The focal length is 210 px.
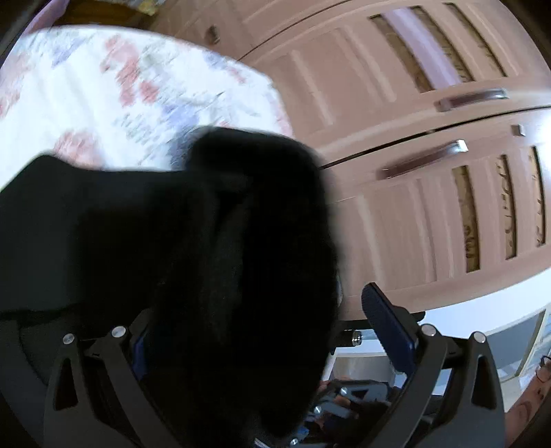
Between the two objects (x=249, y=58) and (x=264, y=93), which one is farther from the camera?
(x=249, y=58)

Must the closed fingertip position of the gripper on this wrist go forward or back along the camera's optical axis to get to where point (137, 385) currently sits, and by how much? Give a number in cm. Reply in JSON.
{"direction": "back", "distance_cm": 9.0}

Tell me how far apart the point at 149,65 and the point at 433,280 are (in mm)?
663

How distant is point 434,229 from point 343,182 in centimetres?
23.4

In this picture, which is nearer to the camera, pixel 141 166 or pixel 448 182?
pixel 141 166

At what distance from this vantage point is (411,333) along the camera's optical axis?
0.057 m

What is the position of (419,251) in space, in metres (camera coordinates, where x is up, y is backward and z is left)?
(-0.054, -0.396, -0.325)

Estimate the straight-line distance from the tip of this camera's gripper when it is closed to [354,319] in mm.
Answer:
500

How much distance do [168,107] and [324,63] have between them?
0.384 meters

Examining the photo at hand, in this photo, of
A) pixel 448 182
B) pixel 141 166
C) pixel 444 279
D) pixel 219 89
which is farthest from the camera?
pixel 444 279

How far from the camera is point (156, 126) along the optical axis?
0.611ft

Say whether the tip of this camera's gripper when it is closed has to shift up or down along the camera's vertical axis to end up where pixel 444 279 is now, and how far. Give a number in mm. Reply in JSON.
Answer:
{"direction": "down", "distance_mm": 87}

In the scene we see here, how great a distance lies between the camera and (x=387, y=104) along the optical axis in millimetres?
346

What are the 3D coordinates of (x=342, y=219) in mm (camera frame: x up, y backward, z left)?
(20, -474, -154)

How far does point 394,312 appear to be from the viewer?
0.235ft

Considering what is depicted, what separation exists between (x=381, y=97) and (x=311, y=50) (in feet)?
0.690

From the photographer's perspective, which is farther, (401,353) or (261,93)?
(261,93)

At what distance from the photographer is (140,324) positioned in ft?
0.240

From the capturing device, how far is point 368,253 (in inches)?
18.19

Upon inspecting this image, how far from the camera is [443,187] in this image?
0.335 meters

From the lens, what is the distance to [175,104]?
209mm

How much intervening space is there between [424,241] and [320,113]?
370 millimetres

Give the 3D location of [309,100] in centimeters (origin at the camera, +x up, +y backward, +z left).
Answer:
(29.5, -42.8, -8.0)

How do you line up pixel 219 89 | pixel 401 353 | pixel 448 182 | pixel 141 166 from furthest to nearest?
pixel 448 182 > pixel 219 89 > pixel 141 166 > pixel 401 353

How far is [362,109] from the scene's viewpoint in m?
0.377

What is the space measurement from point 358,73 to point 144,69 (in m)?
0.416

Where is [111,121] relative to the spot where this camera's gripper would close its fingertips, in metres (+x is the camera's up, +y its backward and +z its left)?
(0.138, -0.011, 0.159)
